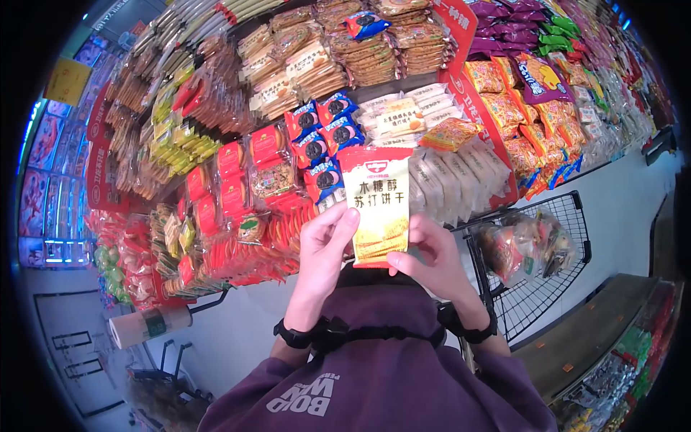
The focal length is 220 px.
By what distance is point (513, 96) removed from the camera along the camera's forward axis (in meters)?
0.283

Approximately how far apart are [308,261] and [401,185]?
125mm

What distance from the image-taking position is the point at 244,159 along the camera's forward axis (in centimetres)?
37.7

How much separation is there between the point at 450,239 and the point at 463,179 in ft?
0.390

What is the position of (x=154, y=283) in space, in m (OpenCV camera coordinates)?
(-0.539, 0.164, 0.399)

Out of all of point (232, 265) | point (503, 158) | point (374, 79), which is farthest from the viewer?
point (232, 265)

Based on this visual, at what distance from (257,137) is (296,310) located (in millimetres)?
306

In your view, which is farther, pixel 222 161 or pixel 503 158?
pixel 222 161

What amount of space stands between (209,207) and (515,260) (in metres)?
0.894

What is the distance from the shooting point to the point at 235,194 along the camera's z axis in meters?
0.373

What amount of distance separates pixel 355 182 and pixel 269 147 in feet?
0.798

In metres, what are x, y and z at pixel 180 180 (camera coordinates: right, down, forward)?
(-0.418, -0.101, 0.405)

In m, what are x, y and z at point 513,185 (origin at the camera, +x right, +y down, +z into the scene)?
(0.257, -0.061, 0.289)

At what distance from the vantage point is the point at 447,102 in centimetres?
35.0

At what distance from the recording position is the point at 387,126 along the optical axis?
35.6 cm

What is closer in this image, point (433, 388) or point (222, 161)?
point (433, 388)

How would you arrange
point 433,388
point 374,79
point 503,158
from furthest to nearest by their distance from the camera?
point 374,79 → point 503,158 → point 433,388

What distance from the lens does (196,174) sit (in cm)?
37.4

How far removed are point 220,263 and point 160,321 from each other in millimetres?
311

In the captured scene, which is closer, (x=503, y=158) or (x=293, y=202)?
(x=503, y=158)

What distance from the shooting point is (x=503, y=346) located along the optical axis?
10.18 inches

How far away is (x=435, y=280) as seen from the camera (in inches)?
9.14

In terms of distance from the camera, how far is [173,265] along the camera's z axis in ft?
1.443
